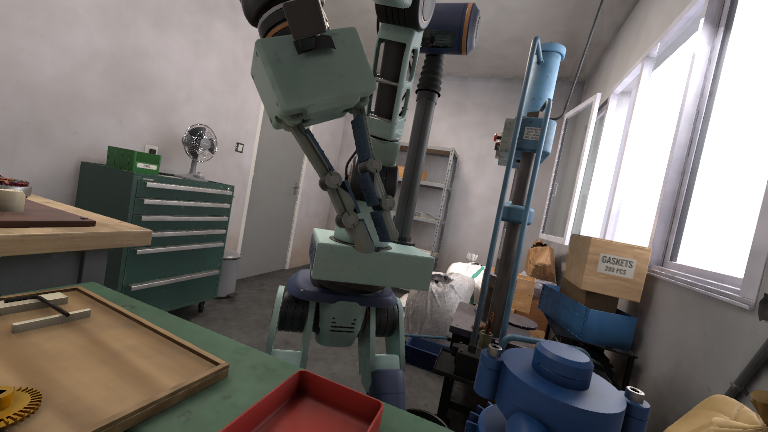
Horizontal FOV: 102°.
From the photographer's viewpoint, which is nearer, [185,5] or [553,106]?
[185,5]

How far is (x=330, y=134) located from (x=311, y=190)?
821mm

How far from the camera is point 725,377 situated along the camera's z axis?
0.85 m

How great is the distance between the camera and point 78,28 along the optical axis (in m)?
1.68

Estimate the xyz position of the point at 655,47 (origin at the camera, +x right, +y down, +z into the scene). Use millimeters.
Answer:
(1552, -963, 1786)

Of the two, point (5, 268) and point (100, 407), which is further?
point (5, 268)

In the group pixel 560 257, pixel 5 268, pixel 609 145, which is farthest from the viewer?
pixel 560 257

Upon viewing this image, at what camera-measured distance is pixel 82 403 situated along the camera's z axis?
1.036ft

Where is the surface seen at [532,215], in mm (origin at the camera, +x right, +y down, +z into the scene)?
(681, -2, 1433)

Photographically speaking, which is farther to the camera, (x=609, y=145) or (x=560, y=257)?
(x=560, y=257)

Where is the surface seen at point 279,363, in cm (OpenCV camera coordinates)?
(-15.7, 22.2, 46.9)

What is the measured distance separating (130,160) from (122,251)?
49.8 cm

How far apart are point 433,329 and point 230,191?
176.5cm

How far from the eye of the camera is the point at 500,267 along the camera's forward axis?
149.2cm

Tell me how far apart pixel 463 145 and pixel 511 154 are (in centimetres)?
266.9

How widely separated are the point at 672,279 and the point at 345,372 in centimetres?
166.2

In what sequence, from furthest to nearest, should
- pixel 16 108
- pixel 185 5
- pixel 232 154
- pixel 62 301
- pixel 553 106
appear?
pixel 553 106 > pixel 232 154 > pixel 185 5 > pixel 16 108 > pixel 62 301

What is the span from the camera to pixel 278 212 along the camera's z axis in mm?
3552

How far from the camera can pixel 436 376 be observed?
6.693ft

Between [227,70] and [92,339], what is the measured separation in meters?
2.70

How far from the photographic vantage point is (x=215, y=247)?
87.65 inches

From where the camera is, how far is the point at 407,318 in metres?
2.40

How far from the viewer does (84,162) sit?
178.0 centimetres
